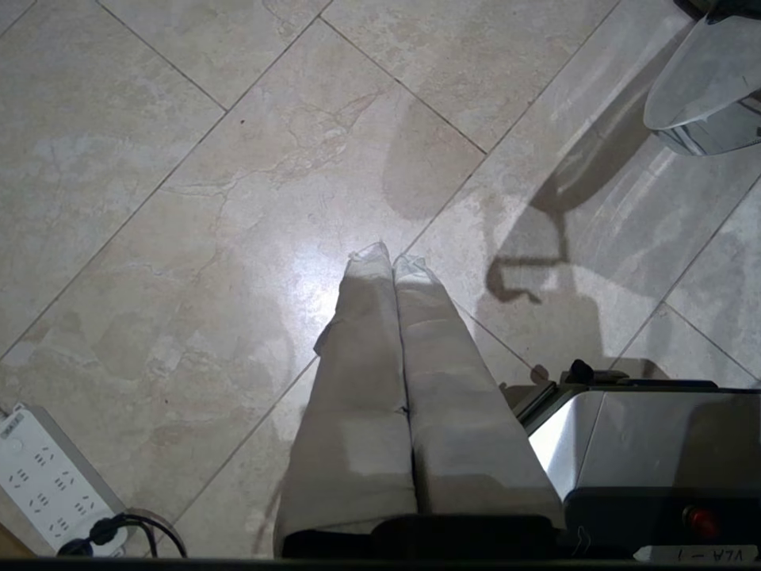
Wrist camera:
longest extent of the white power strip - 19.1 cm
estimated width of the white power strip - 10.7 cm
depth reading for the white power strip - 69.9 cm
